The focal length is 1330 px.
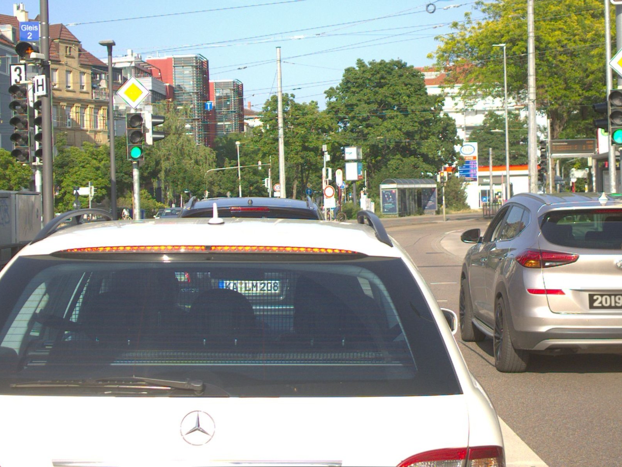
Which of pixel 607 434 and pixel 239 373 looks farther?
pixel 607 434

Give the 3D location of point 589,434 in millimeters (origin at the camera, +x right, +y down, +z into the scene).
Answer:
(1890, 1355, 9076)

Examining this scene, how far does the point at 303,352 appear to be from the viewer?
3.47m

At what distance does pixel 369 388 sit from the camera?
339 cm

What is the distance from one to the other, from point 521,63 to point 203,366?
75.6 m

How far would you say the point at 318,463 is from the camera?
3.33 m

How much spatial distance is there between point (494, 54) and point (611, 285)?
58147mm

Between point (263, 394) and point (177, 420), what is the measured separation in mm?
227

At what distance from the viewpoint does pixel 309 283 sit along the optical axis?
369 cm

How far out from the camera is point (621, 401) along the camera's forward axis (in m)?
10.6

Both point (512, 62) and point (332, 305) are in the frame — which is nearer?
point (332, 305)

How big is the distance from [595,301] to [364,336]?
7.88 metres

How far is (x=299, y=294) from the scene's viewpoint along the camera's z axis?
368 cm

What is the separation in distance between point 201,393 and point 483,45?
68.1 m

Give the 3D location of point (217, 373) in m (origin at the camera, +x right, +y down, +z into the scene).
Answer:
(-0.24, 0.36, 3.48)

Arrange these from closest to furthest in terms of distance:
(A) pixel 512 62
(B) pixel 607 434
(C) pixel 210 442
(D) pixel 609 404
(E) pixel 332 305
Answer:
(C) pixel 210 442, (E) pixel 332 305, (B) pixel 607 434, (D) pixel 609 404, (A) pixel 512 62

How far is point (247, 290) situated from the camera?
368cm

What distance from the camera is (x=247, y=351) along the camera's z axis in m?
3.35

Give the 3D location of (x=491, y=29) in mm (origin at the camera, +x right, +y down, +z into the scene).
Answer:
(9373, -10502, 69158)

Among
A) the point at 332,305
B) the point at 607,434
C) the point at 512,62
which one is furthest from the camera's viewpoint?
the point at 512,62

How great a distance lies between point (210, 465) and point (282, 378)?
1.08 ft

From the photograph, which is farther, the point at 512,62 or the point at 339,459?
the point at 512,62

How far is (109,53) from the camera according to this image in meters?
22.9
